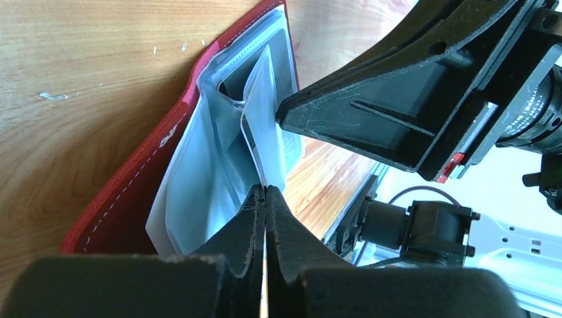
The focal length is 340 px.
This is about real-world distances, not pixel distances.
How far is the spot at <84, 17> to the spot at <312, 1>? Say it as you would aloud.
one hundred sixty-four millimetres
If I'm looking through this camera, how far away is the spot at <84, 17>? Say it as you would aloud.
ninety millimetres
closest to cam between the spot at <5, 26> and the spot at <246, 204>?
the spot at <5, 26>
